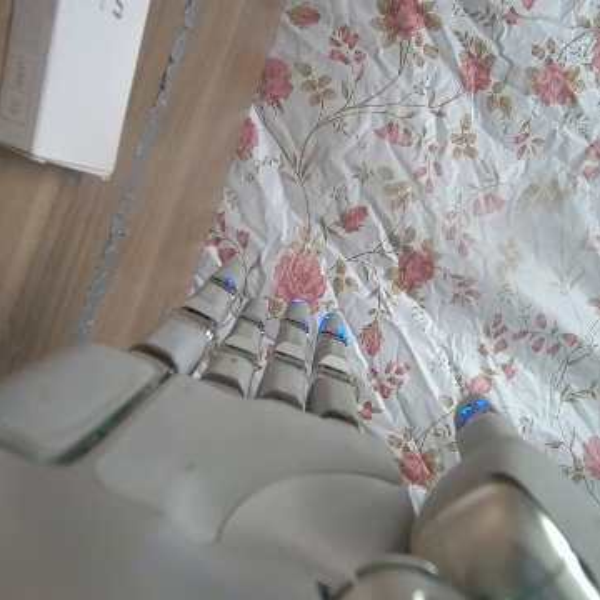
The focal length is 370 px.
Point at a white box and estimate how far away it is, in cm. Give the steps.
Pixel: (70, 82)
Endpoints: (5, 63), (131, 91)
Apparent span = sqrt((131 - 5)^2 + (91 - 63)^2) = 129 px
Real span: about 5.5 cm
Depth = focal length * real span / apparent span = 370 * 5.5 / 129 = 15.8 cm
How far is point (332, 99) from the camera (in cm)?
53.2
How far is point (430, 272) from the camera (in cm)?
55.9
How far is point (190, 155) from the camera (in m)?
0.353
